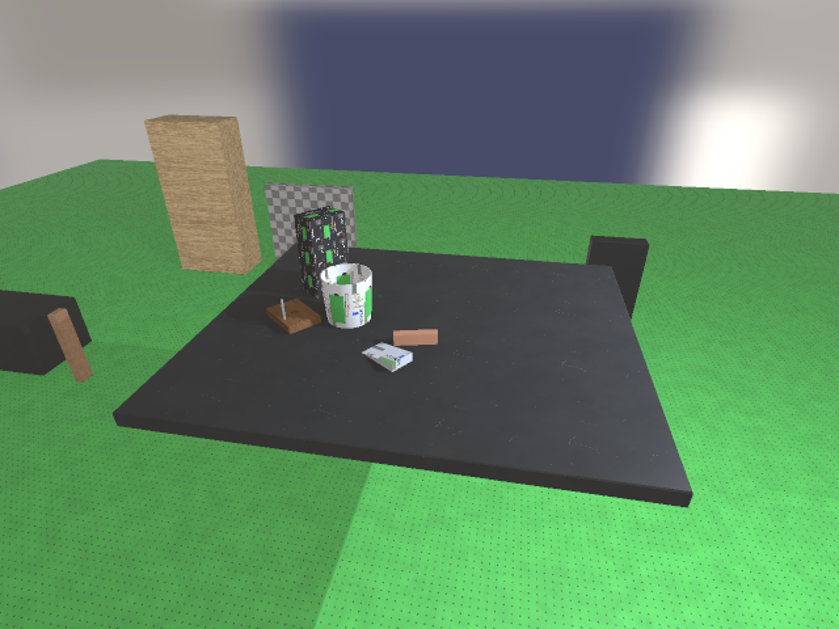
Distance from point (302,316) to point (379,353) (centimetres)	20 cm
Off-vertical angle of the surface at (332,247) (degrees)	0°
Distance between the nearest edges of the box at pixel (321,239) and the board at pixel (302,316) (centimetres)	4 cm
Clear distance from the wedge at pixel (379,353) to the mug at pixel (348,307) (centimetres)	7 cm
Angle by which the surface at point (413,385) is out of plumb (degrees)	90°
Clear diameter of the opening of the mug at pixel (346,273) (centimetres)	10 cm
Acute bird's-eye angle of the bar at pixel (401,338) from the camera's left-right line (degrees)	4°
